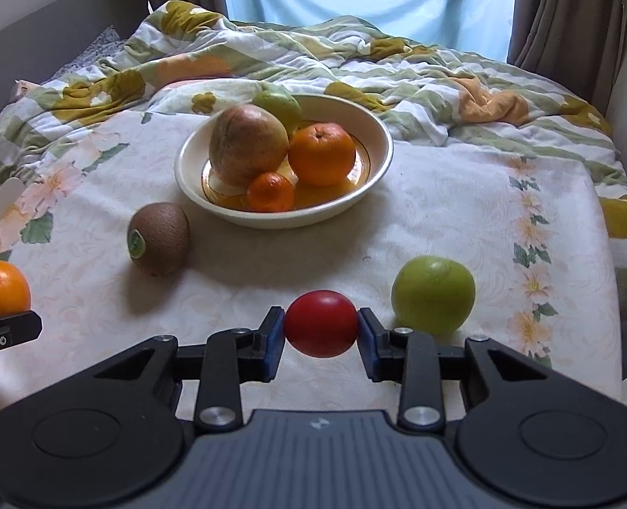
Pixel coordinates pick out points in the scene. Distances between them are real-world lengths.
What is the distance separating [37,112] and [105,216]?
0.852 metres

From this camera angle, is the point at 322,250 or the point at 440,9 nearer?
the point at 322,250

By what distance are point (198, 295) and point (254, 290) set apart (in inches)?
1.65

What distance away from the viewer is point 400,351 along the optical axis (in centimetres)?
9.9

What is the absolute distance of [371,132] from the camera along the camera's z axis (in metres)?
0.319

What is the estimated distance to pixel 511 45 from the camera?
101.1cm

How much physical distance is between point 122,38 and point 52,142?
0.821m

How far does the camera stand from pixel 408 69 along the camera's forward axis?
2.827ft

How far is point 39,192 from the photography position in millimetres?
337

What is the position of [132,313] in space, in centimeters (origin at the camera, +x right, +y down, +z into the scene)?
(-13.5, 4.6, 23.4)

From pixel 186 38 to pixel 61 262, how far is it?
0.980 m

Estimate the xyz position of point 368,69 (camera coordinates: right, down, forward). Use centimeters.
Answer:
(16.3, -54.4, 91.2)

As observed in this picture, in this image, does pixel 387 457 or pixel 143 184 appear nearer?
pixel 387 457

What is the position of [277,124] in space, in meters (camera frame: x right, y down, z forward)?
(-0.029, -0.104, 0.265)

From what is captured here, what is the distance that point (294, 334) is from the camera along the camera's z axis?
0.418 feet

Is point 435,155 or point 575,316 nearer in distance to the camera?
point 575,316

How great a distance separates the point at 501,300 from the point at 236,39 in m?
0.951

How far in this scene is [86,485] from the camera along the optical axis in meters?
0.035

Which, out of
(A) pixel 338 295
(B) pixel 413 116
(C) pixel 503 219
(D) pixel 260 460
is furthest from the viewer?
(B) pixel 413 116

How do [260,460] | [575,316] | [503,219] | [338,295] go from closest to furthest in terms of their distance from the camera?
[260,460], [338,295], [575,316], [503,219]

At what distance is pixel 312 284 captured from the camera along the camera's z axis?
244 mm

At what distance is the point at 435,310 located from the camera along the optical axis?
0.189 metres

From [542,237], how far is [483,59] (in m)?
1.031
